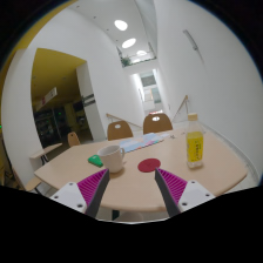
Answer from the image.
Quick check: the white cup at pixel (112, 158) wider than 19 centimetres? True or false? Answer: false
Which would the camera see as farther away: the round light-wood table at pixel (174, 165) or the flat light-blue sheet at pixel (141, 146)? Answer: The flat light-blue sheet is further away.
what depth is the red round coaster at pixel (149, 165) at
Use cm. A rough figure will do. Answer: Close to 37 centimetres.
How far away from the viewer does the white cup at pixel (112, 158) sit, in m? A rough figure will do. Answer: I'd say 0.36 metres.
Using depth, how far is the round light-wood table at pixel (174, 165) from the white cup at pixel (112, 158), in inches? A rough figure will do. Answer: About 9 inches, straight-line.
